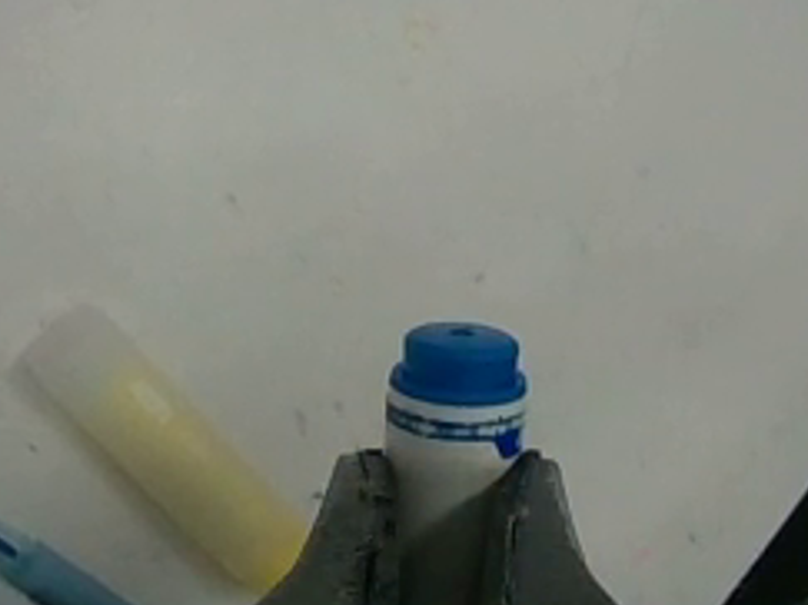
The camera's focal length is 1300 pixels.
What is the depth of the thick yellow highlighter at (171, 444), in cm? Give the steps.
Real size: about 2.2 cm
Edge pixels: (134, 481), (201, 416)
Apparent size = sqrt((201 - 134)^2 + (481 - 416)^2) = 93 px
Depth = focal length * real size / apparent size = 1300 * 2.2 / 93 = 30.8 cm
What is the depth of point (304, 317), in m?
0.372
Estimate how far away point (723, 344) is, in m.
0.541
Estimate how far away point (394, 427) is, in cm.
14.1
